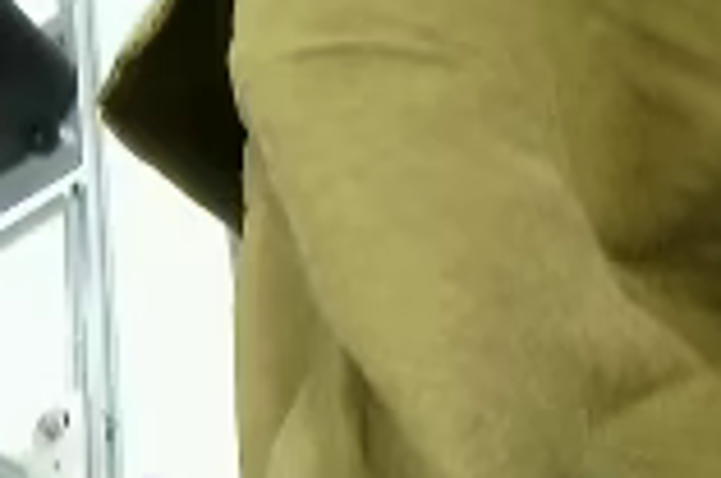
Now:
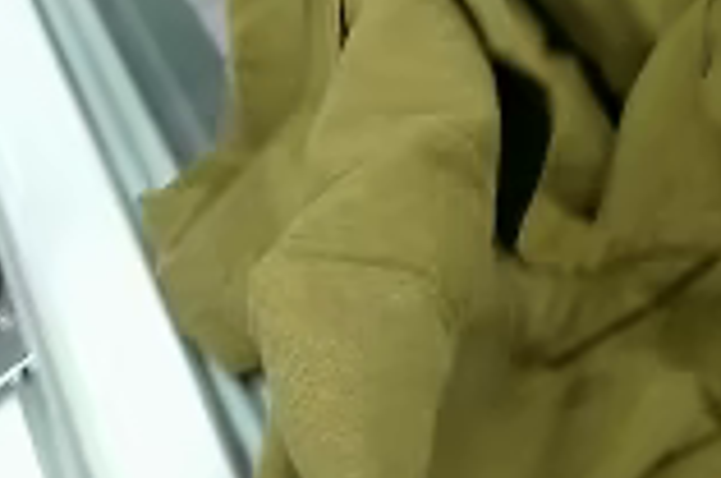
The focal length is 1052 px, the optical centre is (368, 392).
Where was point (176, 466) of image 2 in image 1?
[185, 290]
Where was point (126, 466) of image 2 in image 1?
[141, 285]
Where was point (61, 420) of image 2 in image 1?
[96, 236]
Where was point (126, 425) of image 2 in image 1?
[151, 247]
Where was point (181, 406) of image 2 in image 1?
[203, 236]
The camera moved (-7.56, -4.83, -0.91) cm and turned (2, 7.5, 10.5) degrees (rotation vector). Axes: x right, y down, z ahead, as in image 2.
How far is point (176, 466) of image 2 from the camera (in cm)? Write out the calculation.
Match in image 1: (185, 290)
Lens distortion: small
Corrected for the turn = (185, 290) rotated by (-2, -7.5, -10.5) degrees = (27, 373)
Disparity in x = 27 − 176 = -149 px
Pixels from centre = 27 − 368 = -341 px
Depth = (focal length × move right − pixels from centre × move ahead) / disparity = (1052 × (-7.56) − (-341) × (-0.91)) / (-149) = (-7953.12 − 310.31) / (-149) = -8263.43 / (-149) = 55.5 cm
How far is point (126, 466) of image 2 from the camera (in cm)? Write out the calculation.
Match in image 1: (141, 285)
Lens distortion: small
Corrected for the turn = (141, 285) rotated by (-2, -7.5, -10.5) degrees = (-20, 376)
Disparity in x = -20 − 126 = -146 px
Pixels from centre = -20 − 368 = -388 px
Depth = (focal length × move right − pixels from centre × move ahead) / disparity = (1052 × (-7.56) − (-388) × (-0.91)) / (-146) = (-7953.12 − 353.08) / (-146) = -8306.2 / (-146) = 56.9 cm
